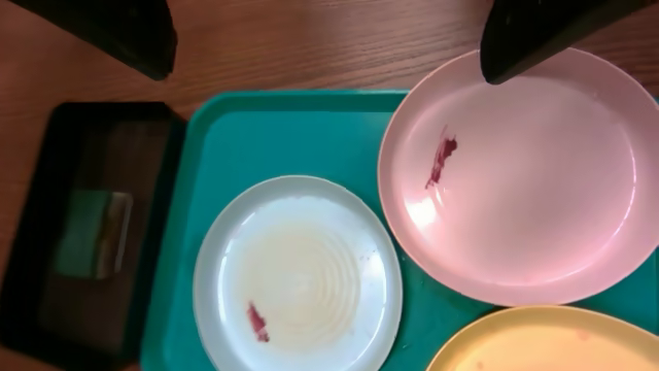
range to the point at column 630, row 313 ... 21.6 centimeters
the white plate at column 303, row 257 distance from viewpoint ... 29.6 centimeters
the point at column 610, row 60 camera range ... 24.9 centimeters
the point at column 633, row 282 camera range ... 21.8 centimeters
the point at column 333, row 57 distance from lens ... 32.8 centimeters
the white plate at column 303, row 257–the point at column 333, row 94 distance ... 15.1 centimeters
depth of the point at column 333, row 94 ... 31.1 centimeters
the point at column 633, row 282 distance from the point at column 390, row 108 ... 21.2 centimeters
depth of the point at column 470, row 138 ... 26.0 centimeters
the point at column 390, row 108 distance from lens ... 29.7 centimeters
